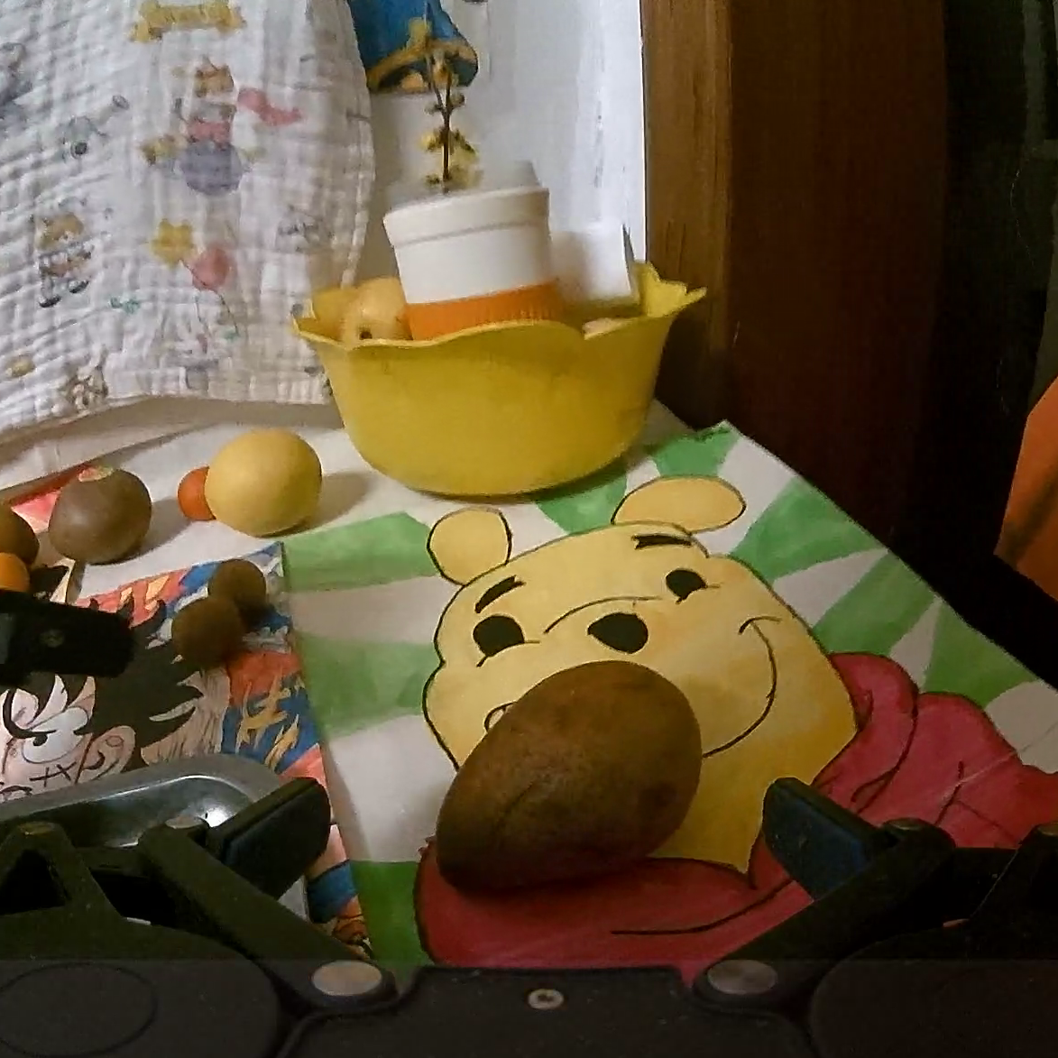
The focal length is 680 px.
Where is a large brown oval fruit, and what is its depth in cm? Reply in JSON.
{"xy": [570, 780], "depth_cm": 15.2}
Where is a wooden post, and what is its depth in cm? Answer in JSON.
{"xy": [836, 225], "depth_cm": 34.1}
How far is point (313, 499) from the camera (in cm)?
32.9
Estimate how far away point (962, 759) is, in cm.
19.1
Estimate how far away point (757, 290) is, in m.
0.35
